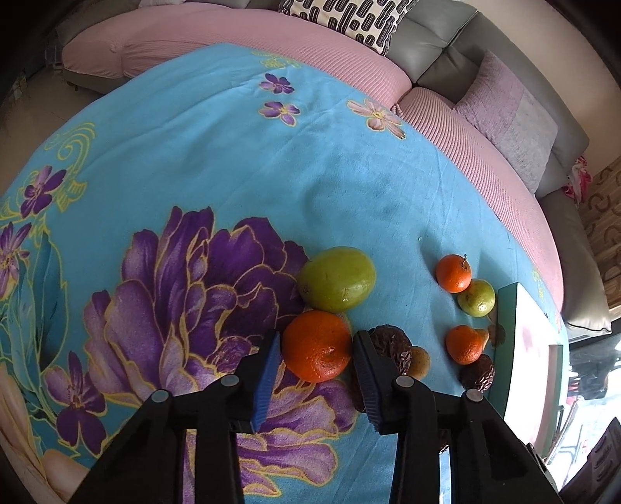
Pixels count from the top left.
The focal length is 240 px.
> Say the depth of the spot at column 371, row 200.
About 19.4 centimeters
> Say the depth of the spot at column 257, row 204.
About 15.0 centimeters
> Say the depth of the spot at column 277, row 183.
About 16.3 centimeters
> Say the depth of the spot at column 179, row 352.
About 10.5 centimeters
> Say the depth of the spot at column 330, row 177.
About 18.5 centimeters
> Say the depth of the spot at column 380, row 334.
About 12.7 centimeters
